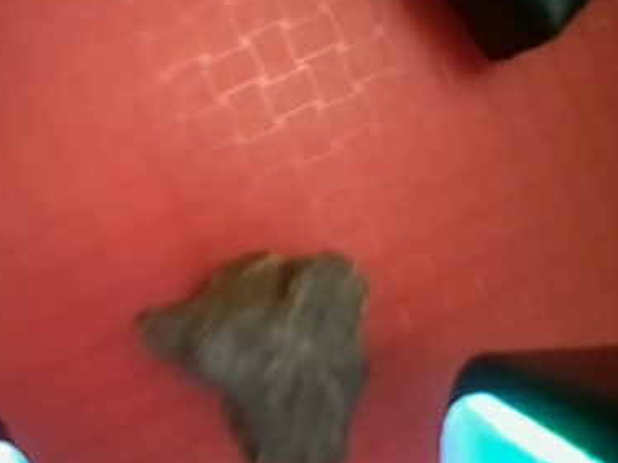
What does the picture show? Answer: It shows a blurry close view of a rough, rock-like object on a red textured surface, with dark gripper-like parts at the edges.
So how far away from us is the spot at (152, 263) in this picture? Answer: 10.1 centimeters
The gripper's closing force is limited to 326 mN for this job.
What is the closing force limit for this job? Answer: 326 mN
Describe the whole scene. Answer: A rough, grey-brown object that looks like a rock lies on a red surface with a woven texture. Dark shapes show at the top right and bottom right, and the lower one has a glowing blue-green area. The picture is rather blurry.
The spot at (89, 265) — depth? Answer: 9.9 centimeters
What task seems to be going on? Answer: Probably reaching to pick something up
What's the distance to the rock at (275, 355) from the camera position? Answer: 7.5 centimeters
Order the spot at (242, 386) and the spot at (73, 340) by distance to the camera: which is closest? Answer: the spot at (242, 386)
